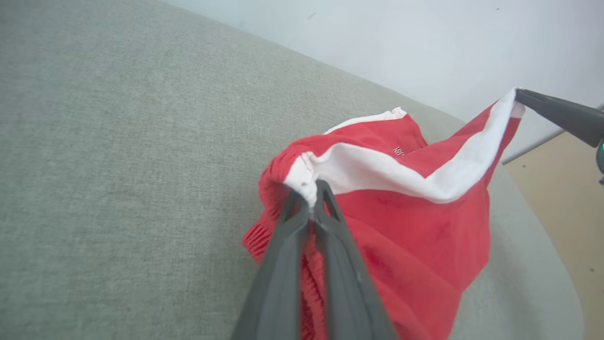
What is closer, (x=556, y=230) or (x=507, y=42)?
(x=507, y=42)

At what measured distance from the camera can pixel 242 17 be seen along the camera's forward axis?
42.3cm

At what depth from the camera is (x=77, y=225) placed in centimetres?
10.8

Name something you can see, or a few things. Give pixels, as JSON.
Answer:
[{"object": "tan floor", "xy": [566, 198]}, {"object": "garment", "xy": [425, 208]}]

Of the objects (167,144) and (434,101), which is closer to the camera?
(167,144)

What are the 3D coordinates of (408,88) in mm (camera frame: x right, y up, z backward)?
(297, 258, -633)

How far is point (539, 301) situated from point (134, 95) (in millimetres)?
503

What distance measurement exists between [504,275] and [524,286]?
0.044 meters

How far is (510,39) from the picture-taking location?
0.550m

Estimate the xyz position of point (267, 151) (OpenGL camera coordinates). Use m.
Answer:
(-0.028, 0.023, -0.185)

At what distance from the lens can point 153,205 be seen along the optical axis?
128mm

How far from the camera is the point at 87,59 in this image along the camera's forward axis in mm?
153

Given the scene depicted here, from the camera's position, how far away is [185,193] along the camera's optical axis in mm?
140

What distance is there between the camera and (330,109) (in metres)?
0.264

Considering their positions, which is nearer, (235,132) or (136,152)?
(136,152)

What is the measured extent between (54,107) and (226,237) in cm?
12.9

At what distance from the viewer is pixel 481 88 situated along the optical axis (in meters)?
0.676

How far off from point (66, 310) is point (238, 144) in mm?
131
